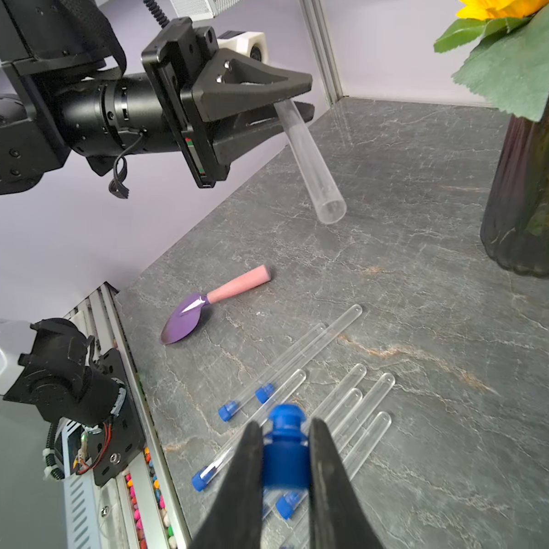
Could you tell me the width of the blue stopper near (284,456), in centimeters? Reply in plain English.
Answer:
Roughly 1.1 cm.
